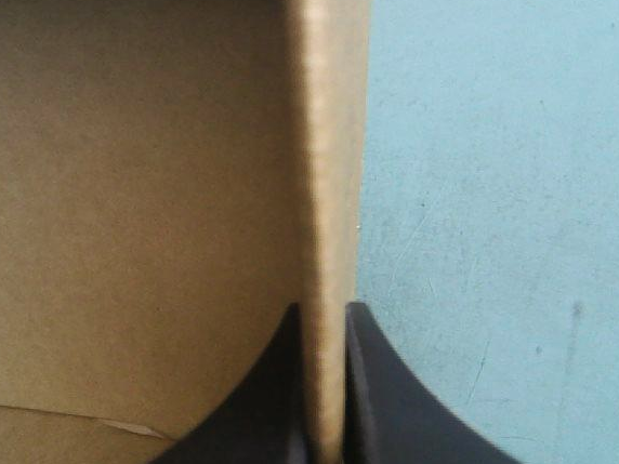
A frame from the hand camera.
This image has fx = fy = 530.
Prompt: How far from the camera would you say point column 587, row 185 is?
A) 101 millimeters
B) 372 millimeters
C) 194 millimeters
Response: B) 372 millimeters

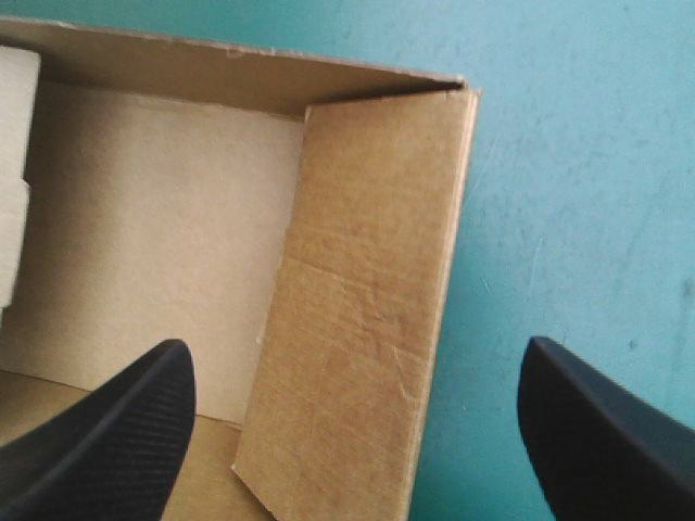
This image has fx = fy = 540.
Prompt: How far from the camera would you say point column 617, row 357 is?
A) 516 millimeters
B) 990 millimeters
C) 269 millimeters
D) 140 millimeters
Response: C) 269 millimeters

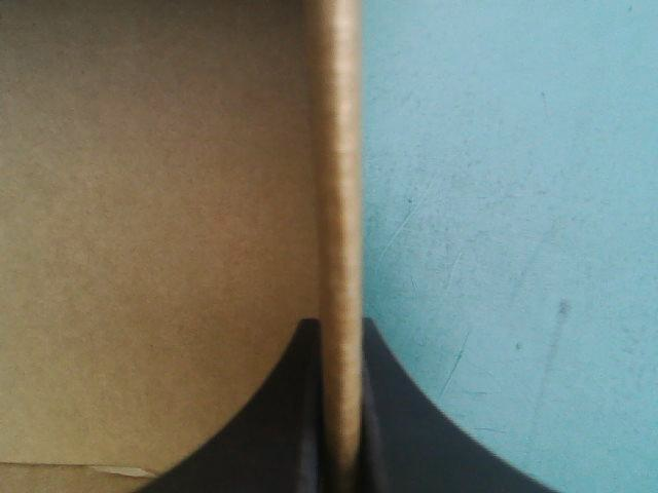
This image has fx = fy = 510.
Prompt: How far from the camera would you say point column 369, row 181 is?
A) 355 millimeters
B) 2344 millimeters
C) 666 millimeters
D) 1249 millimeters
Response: A) 355 millimeters

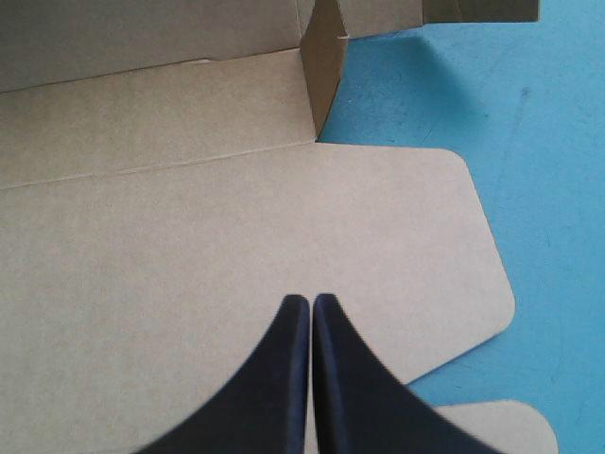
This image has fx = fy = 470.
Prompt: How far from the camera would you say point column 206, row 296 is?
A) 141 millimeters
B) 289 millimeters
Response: B) 289 millimeters

